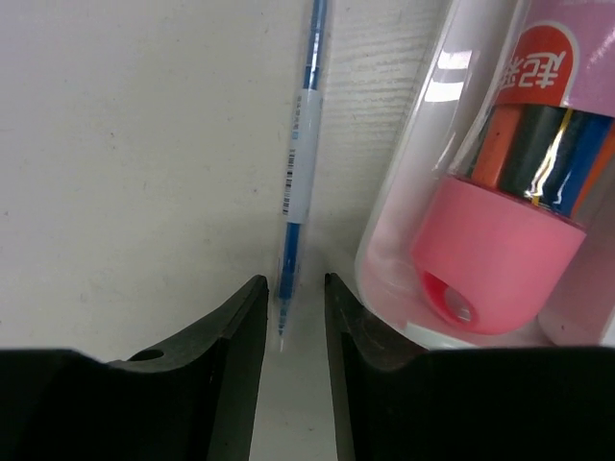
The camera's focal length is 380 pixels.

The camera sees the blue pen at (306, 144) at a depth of 14.5 centimeters.
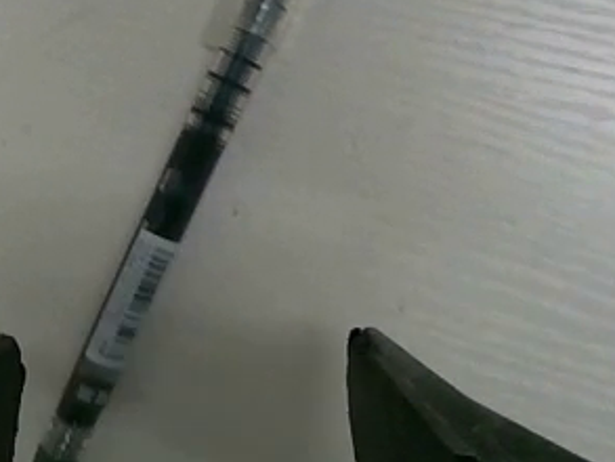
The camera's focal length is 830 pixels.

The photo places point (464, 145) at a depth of 16.8 centimeters.
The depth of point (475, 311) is 16.9 centimeters.
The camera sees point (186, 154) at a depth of 16.7 centimeters.
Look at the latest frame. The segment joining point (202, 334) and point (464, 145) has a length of 6.6 centimeters.
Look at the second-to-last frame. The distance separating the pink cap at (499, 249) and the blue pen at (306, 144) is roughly 7.8 centimeters.
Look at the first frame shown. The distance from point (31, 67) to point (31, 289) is 9.6 centimeters.
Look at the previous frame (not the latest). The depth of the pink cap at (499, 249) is 10.0 centimeters.
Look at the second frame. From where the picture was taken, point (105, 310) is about 17.1 centimeters away.
